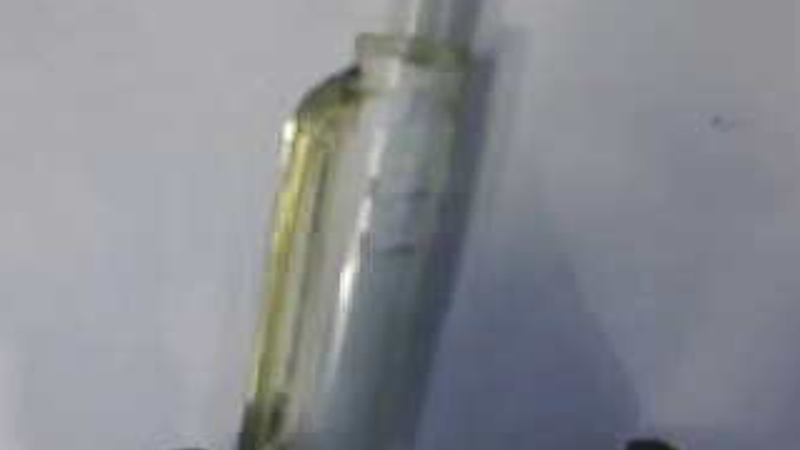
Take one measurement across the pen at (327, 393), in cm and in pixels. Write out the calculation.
True size ~ 1.6 cm
Edges: (250, 382), (408, 406)
Apparent size = sqrt((408 - 250)**2 + (406 - 382)**2) = 160 px
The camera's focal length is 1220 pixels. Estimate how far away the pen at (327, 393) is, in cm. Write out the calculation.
Distance from the camera = focal length * true size / apparent size = 1220 * 1.6 / 160 = 12.2 cm
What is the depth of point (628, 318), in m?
0.117
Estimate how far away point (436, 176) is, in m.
0.117
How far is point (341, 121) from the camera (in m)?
0.113
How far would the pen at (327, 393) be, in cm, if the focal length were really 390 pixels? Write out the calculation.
Distance from the camera = focal length * true size / apparent size = 390 * 1.6 / 160 = 3.9 cm
